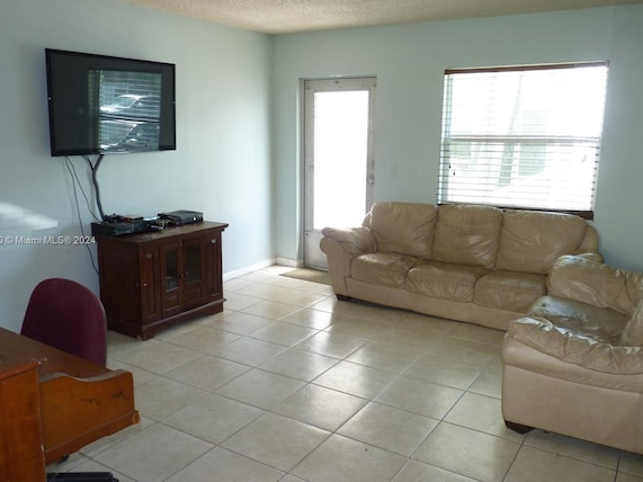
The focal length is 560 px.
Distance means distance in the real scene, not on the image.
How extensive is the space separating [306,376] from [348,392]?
336 millimetres

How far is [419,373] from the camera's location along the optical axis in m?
3.71

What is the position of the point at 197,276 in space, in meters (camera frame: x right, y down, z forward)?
(-1.04, 0.30, 4.66)

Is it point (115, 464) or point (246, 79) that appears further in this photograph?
point (246, 79)

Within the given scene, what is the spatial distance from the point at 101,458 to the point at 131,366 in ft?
3.61

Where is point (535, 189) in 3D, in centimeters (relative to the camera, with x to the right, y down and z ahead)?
(194, -46, 509)

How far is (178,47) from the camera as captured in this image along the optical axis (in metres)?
5.02

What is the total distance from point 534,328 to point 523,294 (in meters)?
1.56

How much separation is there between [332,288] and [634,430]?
313 centimetres

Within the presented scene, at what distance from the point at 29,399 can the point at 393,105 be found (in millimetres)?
4831

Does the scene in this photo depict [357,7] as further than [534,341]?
Yes

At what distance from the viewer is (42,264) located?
4.11m

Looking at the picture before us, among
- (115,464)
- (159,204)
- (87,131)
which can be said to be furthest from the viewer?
(159,204)

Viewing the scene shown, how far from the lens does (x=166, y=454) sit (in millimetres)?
2738

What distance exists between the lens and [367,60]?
5682 millimetres

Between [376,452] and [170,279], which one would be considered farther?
[170,279]

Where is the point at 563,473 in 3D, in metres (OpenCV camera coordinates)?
(1.14, 1.10, 2.65)

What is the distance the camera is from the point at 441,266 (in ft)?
16.0

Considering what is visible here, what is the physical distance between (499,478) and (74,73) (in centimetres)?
372

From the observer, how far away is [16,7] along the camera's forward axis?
3757 millimetres

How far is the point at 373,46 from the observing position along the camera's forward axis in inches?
222

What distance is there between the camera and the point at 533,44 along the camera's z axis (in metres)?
4.84

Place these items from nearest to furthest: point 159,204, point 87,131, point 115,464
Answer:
point 115,464, point 87,131, point 159,204
